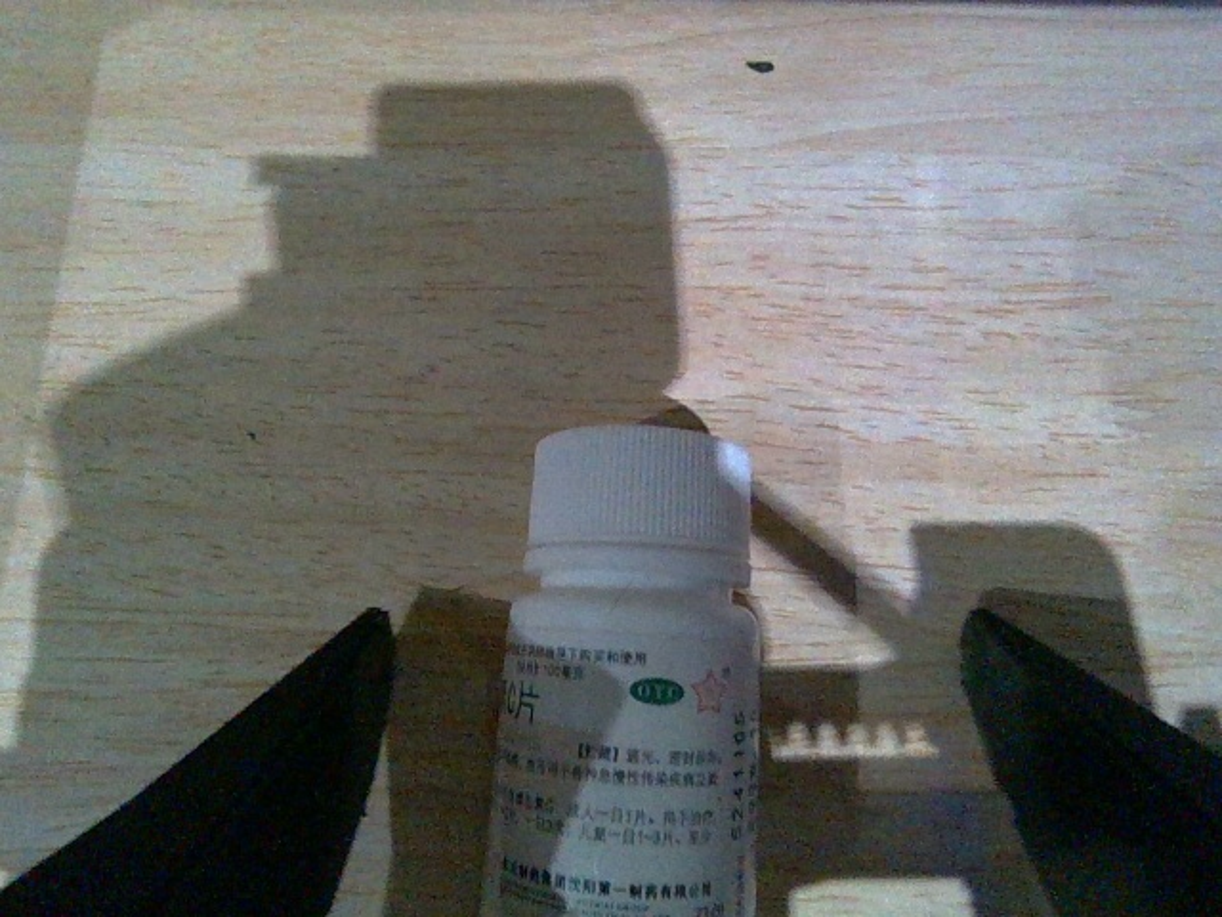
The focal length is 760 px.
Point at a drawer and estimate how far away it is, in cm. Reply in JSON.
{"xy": [915, 287], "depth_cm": 11.0}
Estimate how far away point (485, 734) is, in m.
0.099
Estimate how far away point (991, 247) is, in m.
0.111
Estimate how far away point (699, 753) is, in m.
0.076
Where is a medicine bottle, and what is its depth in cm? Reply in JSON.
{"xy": [631, 669], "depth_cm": 7.6}
